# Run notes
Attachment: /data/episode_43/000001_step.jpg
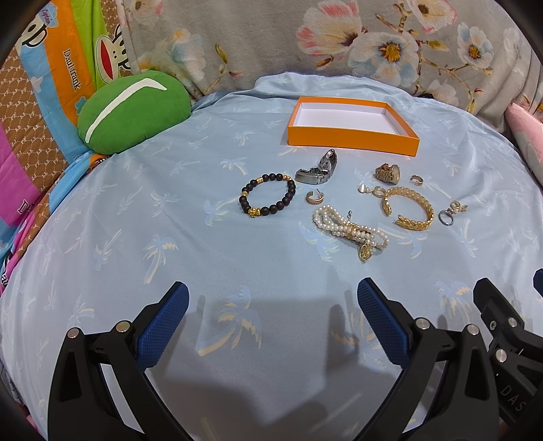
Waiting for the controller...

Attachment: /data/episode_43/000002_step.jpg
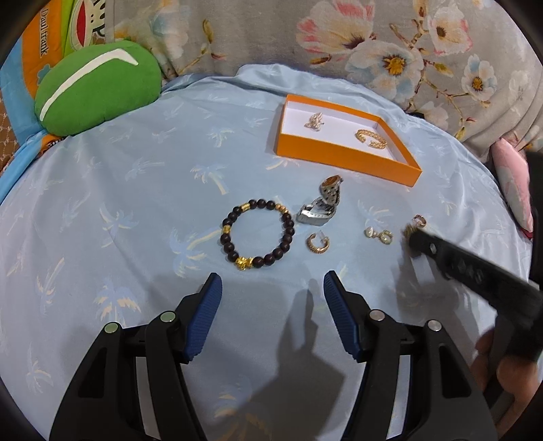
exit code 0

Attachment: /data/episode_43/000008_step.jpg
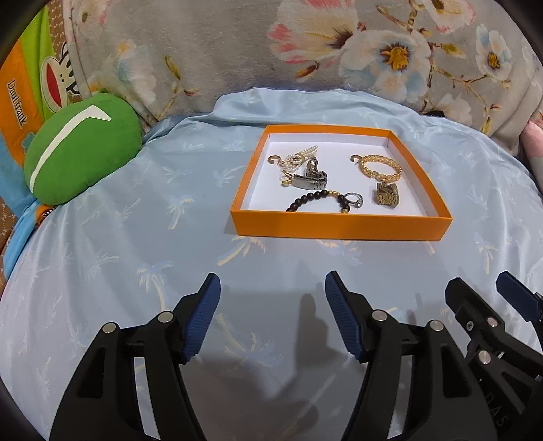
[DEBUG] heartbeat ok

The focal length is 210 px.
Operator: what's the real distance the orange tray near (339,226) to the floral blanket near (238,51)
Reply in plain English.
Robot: Straight-line distance, the orange tray near (339,226) to the floral blanket near (238,51): 15.7 in.
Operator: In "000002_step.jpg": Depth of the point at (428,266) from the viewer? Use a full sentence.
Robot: The point at (428,266) sits 6.4 in from the camera.
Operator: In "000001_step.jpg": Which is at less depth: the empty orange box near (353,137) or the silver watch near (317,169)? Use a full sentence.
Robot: When the empty orange box near (353,137) and the silver watch near (317,169) are compared by distance to the camera, the closer is the silver watch.
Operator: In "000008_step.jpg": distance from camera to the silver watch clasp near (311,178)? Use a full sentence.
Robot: The estimated depth of the silver watch clasp near (311,178) from the camera is 9.1 in.
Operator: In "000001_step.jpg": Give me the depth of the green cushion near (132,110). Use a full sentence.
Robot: The depth of the green cushion near (132,110) is 16.0 in.
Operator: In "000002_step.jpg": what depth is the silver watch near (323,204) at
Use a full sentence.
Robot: From where the picture was taken, the silver watch near (323,204) is about 7.4 in away.
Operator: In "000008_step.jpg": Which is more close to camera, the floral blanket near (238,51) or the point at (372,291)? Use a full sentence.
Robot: Of the point at (372,291) and the floral blanket near (238,51), the one nearer the lens is the point at (372,291).
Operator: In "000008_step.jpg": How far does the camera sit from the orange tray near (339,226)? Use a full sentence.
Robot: The distance between the lens and the orange tray near (339,226) is 6.5 in.
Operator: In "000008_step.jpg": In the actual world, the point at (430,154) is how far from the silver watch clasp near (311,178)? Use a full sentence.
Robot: The 3D distance between the point at (430,154) and the silver watch clasp near (311,178) comes to 8.7 in.
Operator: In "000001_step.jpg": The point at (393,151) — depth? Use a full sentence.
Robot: The point at (393,151) sits 10.6 in from the camera.
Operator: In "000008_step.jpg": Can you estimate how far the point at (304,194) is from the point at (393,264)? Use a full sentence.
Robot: The actual distance between the point at (393,264) and the point at (304,194) is close to 4.8 in.
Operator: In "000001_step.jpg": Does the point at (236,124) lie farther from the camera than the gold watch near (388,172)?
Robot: Yes.
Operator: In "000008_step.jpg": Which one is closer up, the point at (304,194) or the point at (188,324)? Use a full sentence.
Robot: Depth-wise, of the point at (304,194) and the point at (188,324), the nearer is the point at (188,324).
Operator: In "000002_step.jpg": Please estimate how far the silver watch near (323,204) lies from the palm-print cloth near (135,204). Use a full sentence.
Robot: In the real scene, the silver watch near (323,204) and the palm-print cloth near (135,204) are separated by 6.9 in, point to point.
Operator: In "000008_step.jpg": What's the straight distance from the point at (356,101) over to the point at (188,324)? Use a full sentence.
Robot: distance from the point at (356,101) to the point at (188,324) is roughly 16.4 in
